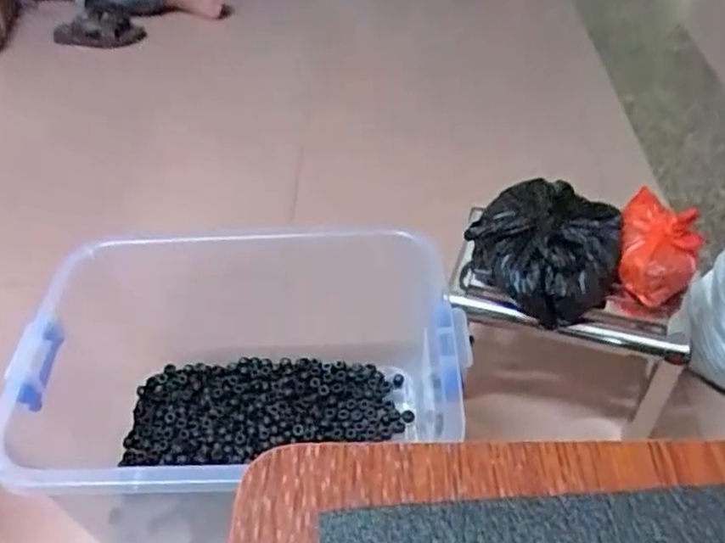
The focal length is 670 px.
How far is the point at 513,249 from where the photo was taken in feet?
2.726

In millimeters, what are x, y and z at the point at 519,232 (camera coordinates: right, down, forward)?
(197, -49, 839)

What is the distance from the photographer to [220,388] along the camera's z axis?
38.34 inches

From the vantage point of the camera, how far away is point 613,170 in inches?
54.37

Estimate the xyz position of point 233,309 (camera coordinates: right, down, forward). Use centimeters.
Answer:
(-22.2, 6.5, 116.1)

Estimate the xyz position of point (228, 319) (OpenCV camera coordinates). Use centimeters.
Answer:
(-23.3, 8.4, 117.2)

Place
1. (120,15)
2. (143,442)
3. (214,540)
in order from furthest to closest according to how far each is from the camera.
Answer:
(120,15)
(143,442)
(214,540)

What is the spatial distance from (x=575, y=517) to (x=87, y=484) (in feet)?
1.586

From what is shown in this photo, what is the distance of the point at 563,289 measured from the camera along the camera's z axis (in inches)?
30.83

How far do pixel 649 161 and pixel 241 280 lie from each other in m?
0.870

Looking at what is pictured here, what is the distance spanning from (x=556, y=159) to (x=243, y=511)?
1171mm

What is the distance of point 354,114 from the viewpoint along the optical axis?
0.632 metres

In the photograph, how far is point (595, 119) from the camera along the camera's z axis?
1.289 m

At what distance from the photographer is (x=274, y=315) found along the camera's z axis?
116.6 centimetres

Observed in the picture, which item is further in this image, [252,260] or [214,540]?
[252,260]

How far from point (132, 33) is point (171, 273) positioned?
4.867 ft

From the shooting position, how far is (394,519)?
29.6 centimetres

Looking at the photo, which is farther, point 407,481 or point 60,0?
point 60,0

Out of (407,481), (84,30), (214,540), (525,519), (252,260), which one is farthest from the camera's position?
(84,30)

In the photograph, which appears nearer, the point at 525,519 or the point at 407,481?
the point at 525,519

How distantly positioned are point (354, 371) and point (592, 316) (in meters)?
0.353

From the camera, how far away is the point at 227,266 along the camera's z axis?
1.116 m

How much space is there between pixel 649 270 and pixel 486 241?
194 mm
